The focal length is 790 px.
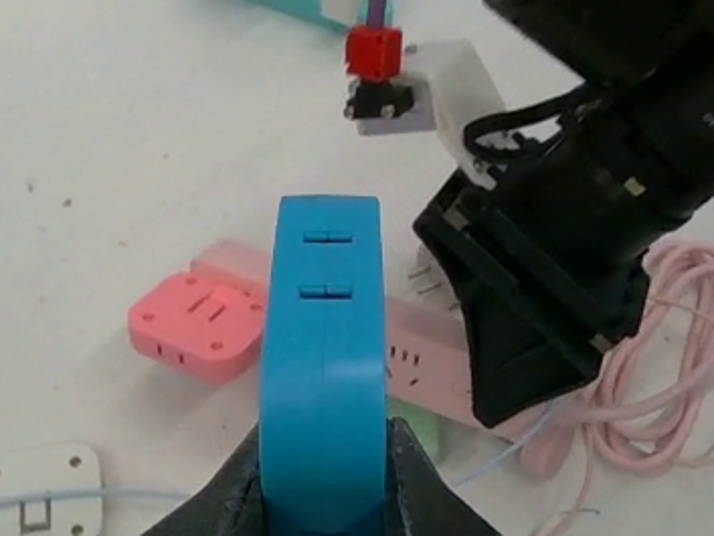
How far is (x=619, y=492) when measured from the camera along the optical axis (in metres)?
0.451

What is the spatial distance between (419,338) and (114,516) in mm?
187

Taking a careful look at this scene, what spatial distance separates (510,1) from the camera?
0.250 meters

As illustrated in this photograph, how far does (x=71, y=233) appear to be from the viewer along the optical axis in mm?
498

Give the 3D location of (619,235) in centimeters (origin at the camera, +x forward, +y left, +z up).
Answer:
(30.2, -10.2, 1.2)

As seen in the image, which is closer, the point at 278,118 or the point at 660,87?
the point at 660,87

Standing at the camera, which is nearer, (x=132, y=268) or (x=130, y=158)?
(x=132, y=268)

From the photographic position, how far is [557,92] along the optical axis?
608mm

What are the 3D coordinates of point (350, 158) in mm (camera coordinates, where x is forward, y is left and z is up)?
(553, 4, 75)

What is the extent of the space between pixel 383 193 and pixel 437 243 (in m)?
0.218

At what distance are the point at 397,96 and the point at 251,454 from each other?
0.726 feet

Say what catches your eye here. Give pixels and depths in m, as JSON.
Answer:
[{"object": "flat blue plug block", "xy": [322, 352], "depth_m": 0.108}, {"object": "white plug", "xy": [35, 504], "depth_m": 0.404}]

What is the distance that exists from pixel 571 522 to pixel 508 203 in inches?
8.71

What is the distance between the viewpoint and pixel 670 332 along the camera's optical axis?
1.672 ft

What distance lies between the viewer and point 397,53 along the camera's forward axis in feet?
1.019

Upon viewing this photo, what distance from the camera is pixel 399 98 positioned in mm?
318

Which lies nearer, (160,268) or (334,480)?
(334,480)

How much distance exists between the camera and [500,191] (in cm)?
31.4
